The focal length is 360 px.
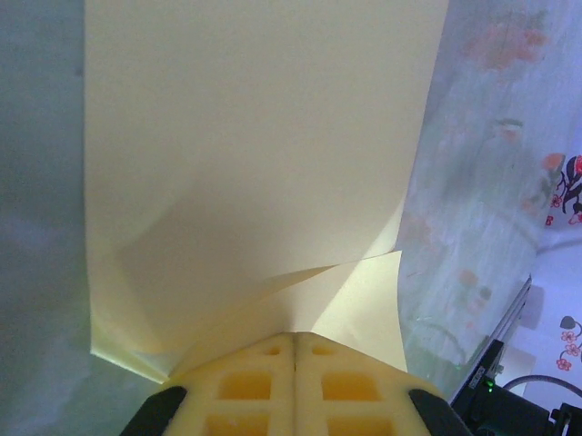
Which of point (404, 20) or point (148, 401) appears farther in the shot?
point (404, 20)

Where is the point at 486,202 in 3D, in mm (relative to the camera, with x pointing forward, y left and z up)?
(218, -120, 10)

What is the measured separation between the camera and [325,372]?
0.07m

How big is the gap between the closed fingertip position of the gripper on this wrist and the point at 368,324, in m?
0.05

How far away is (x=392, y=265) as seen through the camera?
133 millimetres

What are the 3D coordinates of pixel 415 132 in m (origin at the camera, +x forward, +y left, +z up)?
(0.119, -0.041, 0.029)

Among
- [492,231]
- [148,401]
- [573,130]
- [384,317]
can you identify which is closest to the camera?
[148,401]

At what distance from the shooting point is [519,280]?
46.9 cm

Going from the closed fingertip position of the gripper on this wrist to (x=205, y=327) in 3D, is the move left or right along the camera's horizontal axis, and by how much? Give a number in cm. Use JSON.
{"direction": "left", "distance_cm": 1.8}

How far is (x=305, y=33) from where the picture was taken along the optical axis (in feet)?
0.23

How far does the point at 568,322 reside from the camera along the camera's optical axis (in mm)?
565

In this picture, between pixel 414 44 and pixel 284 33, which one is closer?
pixel 284 33

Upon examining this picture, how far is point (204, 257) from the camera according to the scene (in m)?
0.07

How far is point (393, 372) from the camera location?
7.0 cm

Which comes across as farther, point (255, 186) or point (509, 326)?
point (509, 326)

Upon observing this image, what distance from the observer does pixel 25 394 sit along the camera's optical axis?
1.95 inches

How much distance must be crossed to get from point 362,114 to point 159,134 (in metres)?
0.06

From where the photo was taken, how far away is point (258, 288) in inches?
3.17

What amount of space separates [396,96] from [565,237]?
23.69 inches

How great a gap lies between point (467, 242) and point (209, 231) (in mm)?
188

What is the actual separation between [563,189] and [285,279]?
2.047 feet

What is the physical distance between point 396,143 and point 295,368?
7.3 centimetres

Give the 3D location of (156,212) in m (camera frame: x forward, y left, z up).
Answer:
(0.057, 0.021, 0.001)

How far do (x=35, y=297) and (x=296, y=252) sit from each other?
0.05 meters

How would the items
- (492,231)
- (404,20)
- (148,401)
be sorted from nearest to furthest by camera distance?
(148,401), (404,20), (492,231)

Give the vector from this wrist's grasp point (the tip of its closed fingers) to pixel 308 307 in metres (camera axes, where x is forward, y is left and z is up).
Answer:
(0.002, -0.004, 0.005)

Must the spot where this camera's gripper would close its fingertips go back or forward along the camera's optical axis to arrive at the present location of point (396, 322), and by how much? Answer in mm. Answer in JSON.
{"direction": "forward", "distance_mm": 58}
